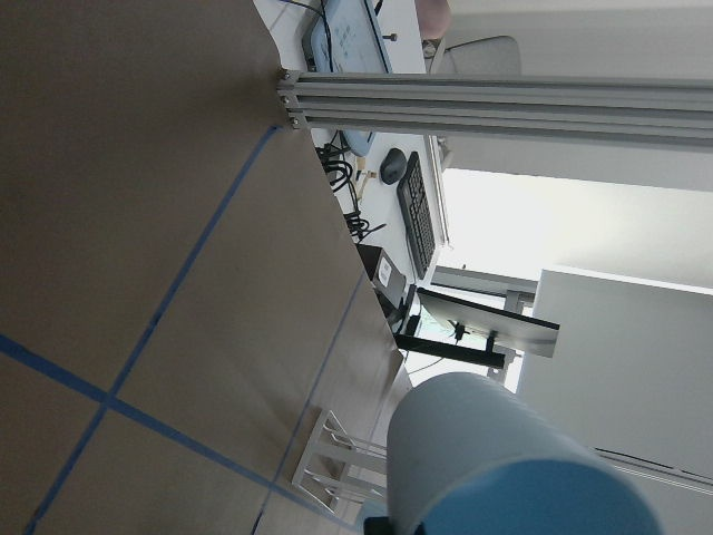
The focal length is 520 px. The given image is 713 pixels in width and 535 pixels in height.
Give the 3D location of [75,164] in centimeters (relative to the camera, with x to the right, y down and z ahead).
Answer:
(-20.9, -7.9, 38.4)

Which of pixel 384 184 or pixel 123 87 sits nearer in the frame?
pixel 123 87

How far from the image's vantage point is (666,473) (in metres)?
1.316

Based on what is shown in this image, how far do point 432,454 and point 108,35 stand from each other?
0.389 metres

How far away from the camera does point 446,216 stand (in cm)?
180.5

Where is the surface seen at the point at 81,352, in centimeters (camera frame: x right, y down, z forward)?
(-22.1, 6.6, 41.6)

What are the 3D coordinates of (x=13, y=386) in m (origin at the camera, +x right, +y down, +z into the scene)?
(-0.244, 0.082, 0.367)

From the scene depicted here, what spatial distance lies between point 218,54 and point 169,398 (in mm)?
344

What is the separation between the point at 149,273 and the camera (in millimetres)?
469

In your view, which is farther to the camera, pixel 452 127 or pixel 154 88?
pixel 452 127

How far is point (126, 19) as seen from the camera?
0.402 m

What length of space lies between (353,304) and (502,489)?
2.446ft

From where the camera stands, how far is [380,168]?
120.4 centimetres

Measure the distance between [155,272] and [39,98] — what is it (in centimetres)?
17.5

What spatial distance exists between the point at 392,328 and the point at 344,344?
490 millimetres

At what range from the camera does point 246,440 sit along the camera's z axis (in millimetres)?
673

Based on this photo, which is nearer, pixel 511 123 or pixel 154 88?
pixel 154 88

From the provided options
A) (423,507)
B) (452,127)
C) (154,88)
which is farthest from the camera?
(452,127)

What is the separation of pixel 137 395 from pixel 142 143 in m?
0.228

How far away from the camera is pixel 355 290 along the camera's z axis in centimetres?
93.1

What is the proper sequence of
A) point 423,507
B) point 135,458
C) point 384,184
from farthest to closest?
point 384,184 → point 135,458 → point 423,507

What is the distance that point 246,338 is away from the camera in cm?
63.2

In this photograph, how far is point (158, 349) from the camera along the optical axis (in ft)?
1.624
